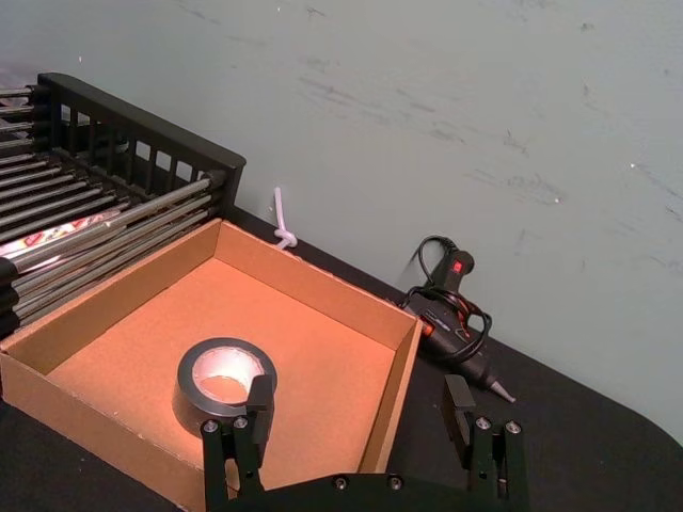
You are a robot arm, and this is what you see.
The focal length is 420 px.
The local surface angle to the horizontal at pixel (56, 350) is 88°.
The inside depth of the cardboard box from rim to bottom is 3.6 cm.
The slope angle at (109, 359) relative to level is 3°.
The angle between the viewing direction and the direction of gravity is 59°.
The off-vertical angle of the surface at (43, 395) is 1°.
